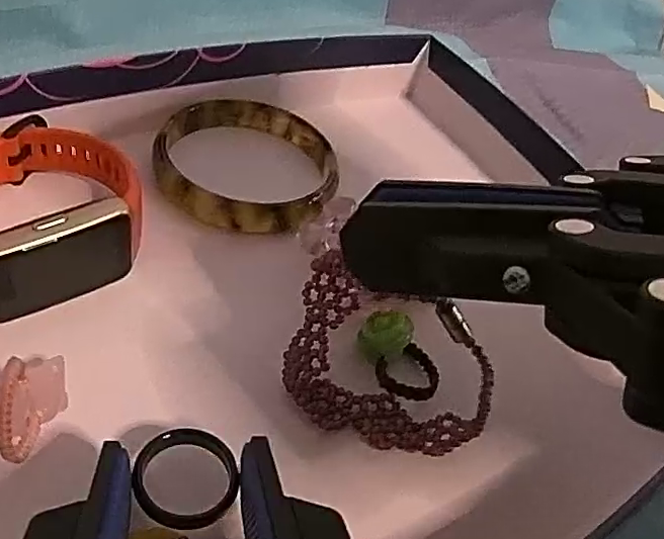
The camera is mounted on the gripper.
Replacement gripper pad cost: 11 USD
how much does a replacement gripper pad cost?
A replacement gripper pad costs 11 USD.
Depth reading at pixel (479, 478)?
151 millimetres
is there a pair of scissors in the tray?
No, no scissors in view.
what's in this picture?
Black robot grippers are over a shallow pale-lined box holding jewelry and an orange-strapped fitness band.
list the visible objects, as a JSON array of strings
["fitness band", "tortoiseshell-look bangle", "beaded bracelet", "ring with green top", "black ring", "pink beaded item", "box tray", "black robot grippers"]
